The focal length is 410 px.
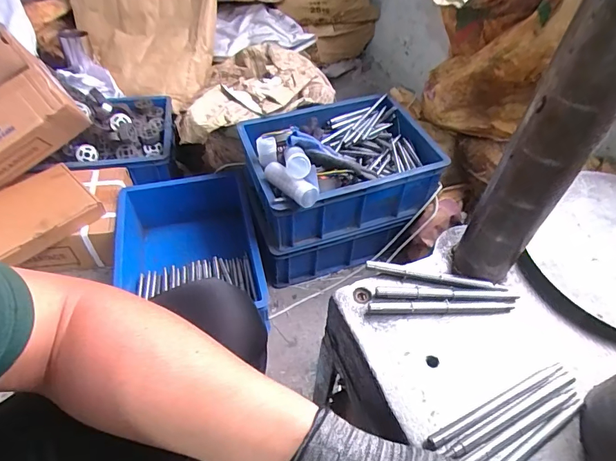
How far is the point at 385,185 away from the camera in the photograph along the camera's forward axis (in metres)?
0.850

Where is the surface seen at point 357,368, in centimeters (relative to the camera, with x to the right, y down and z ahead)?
(5.5, 15.4, 45.8)

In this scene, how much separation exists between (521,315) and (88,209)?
0.871 m

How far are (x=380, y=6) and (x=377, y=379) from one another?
1.533m

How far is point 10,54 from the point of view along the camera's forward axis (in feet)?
2.935

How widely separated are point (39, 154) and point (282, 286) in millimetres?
632

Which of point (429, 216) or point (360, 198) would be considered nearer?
point (360, 198)

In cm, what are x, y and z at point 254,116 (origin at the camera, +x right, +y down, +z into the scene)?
(-12.7, -27.2, 97.5)

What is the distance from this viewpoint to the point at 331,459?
277 mm

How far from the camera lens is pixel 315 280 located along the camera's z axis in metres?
1.022

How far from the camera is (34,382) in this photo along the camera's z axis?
0.329 meters

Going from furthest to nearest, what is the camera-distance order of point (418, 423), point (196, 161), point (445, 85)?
point (196, 161)
point (445, 85)
point (418, 423)

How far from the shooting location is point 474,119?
1.012 m

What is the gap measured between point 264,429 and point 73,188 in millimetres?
882

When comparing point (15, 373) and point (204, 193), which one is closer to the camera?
point (15, 373)

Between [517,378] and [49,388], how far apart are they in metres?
0.426

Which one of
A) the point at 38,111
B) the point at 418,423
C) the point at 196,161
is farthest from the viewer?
the point at 196,161

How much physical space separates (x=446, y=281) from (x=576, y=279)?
14.8 centimetres

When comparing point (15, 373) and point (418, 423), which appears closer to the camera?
point (15, 373)

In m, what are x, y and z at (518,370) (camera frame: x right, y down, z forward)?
(0.214, 0.142, 0.415)

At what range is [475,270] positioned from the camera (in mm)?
476

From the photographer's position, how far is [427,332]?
1.463 feet

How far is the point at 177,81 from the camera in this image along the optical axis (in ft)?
4.111
